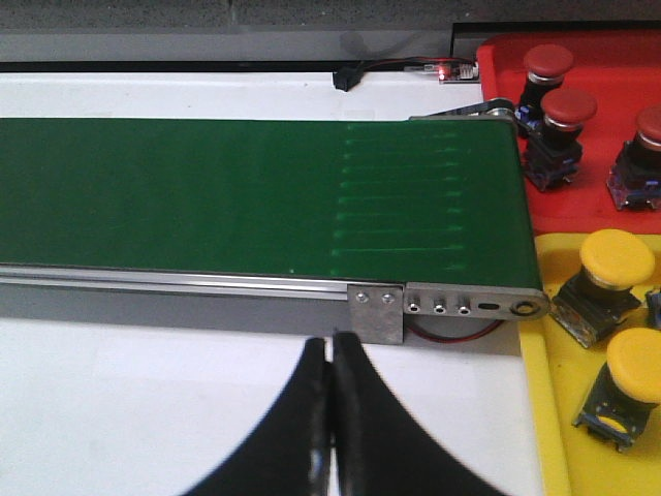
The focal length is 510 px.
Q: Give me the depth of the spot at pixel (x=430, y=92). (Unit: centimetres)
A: 52.4 centimetres.
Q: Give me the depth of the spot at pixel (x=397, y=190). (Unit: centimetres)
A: 34.4 centimetres.
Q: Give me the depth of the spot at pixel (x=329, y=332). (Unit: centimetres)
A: 36.3 centimetres.
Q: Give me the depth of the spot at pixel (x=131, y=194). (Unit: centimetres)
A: 36.5 centimetres.
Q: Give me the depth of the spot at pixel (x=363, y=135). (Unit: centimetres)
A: 38.2 centimetres.
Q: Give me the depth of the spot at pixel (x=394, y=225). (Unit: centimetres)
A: 32.5 centimetres.
